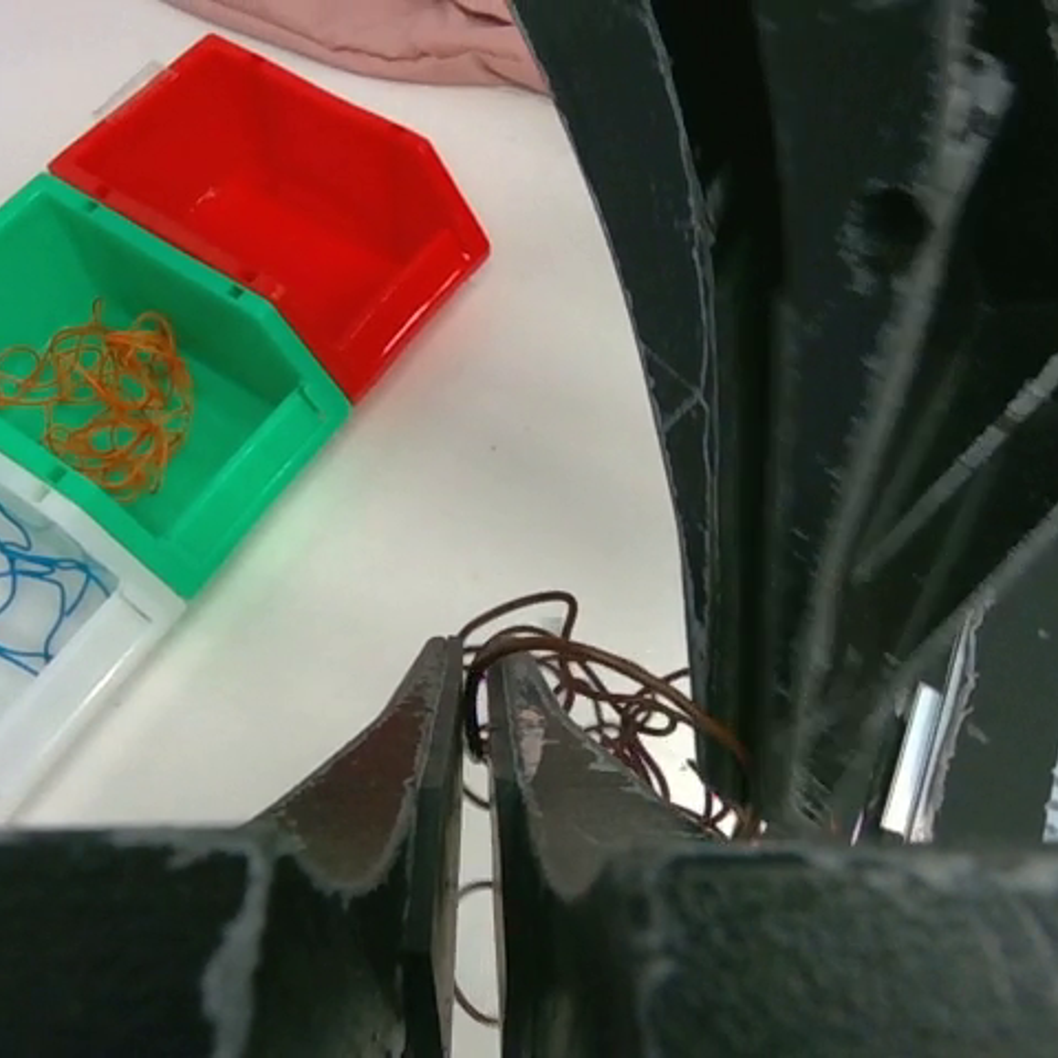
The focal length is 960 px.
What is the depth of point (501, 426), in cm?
48.8
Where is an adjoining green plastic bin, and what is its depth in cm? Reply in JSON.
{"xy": [54, 254], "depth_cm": 46.7}
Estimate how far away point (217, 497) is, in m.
0.420
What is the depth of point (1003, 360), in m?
0.124
